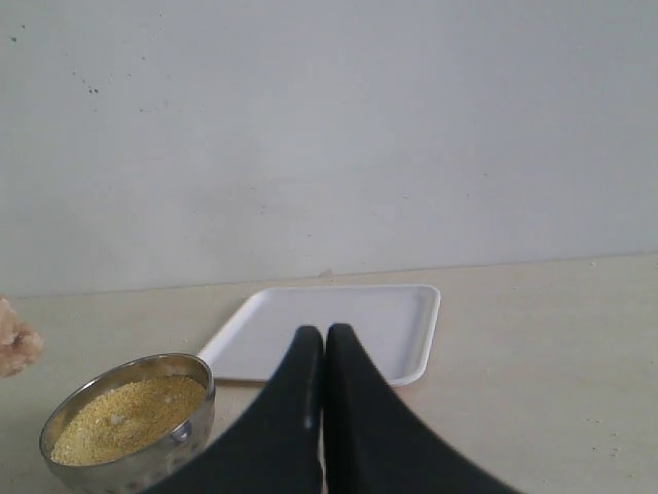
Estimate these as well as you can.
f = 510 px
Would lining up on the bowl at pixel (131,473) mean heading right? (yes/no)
No
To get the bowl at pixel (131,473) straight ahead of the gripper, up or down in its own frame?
down
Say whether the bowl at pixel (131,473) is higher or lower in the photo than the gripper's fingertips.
Lower
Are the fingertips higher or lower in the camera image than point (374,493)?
Higher
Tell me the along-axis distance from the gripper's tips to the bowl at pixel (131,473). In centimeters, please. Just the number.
18.7
